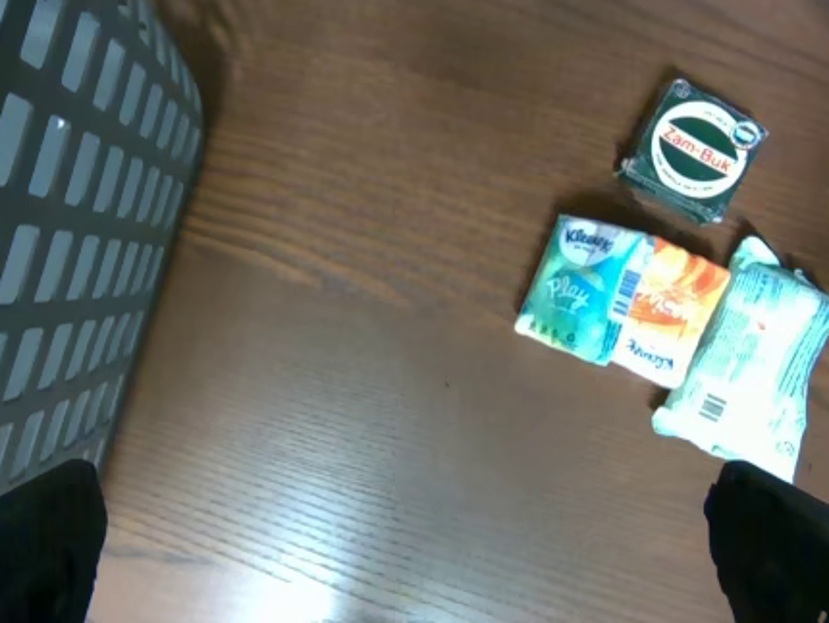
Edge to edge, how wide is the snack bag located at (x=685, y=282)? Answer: around 4.2 centimeters
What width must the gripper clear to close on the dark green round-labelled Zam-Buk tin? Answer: around 6.3 centimeters
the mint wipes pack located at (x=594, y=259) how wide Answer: around 5.2 centimeters
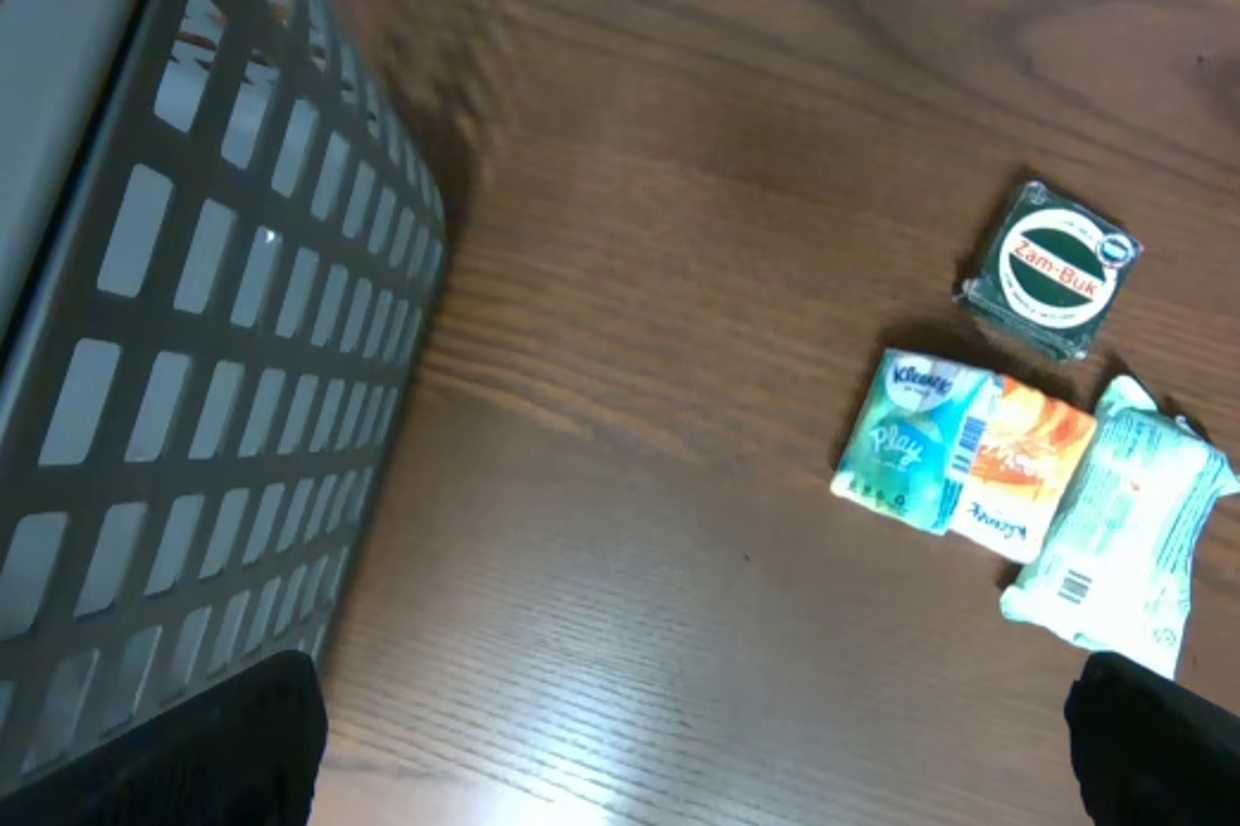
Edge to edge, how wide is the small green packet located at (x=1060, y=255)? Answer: around 6.3 centimeters
